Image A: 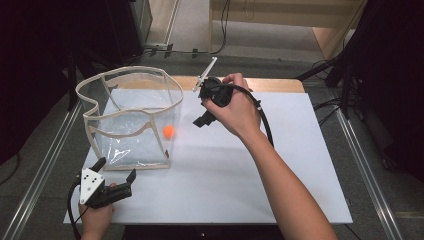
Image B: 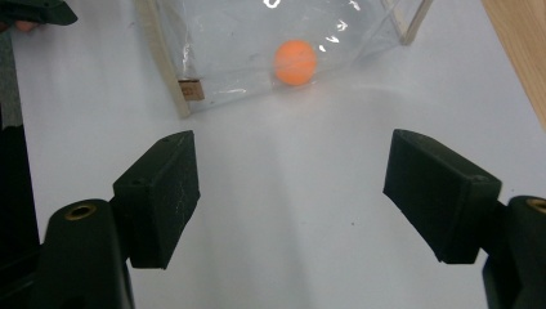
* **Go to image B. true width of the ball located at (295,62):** 42 mm
